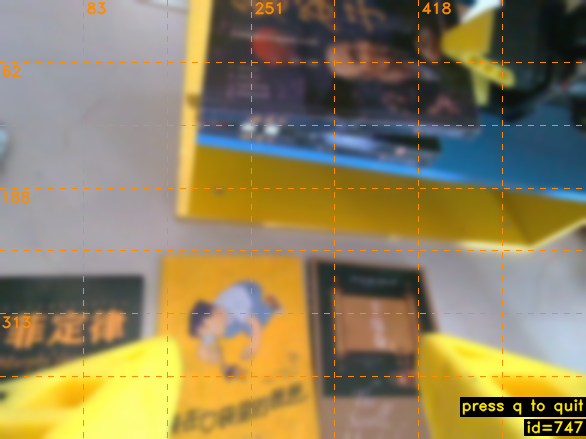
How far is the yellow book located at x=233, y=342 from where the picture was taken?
33.5cm
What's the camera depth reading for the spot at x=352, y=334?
37.4cm
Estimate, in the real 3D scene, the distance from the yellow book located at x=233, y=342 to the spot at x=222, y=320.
2.3cm
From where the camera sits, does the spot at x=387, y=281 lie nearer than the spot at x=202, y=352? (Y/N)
N
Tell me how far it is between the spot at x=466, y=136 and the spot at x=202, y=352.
29.3cm
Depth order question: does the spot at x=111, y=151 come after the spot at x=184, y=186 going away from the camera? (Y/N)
Y
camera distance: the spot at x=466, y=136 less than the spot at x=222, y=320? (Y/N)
Y
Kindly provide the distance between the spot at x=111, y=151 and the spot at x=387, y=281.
35.2cm
